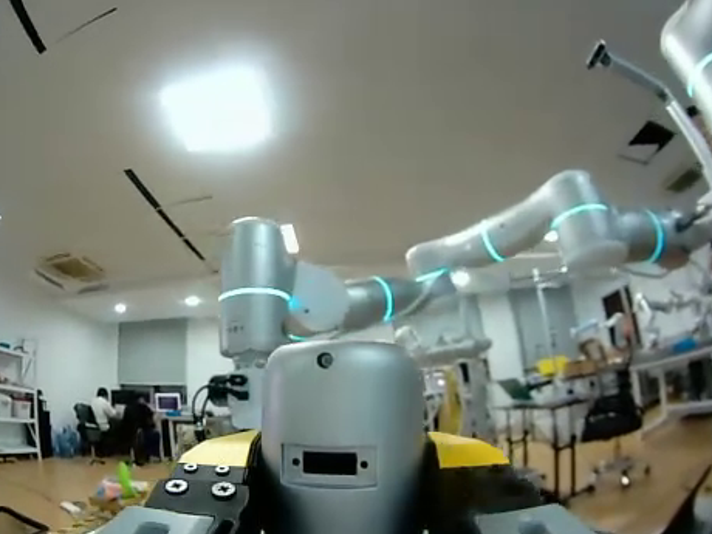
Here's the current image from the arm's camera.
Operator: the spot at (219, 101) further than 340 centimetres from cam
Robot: no
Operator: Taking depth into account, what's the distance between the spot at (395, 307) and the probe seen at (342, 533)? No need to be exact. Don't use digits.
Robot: sixty-three centimetres
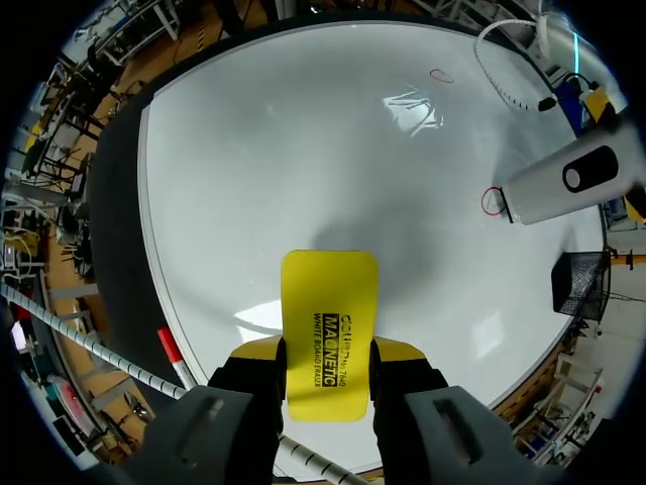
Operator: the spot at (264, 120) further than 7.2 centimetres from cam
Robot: yes
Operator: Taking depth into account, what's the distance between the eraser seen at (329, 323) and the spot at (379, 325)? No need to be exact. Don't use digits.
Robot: nine centimetres
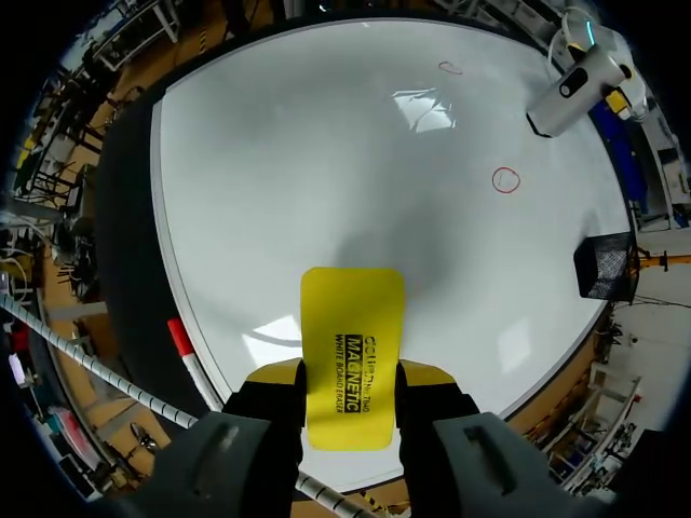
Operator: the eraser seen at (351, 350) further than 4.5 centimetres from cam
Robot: yes
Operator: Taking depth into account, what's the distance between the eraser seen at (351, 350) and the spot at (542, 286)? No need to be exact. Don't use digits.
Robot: twenty-four centimetres
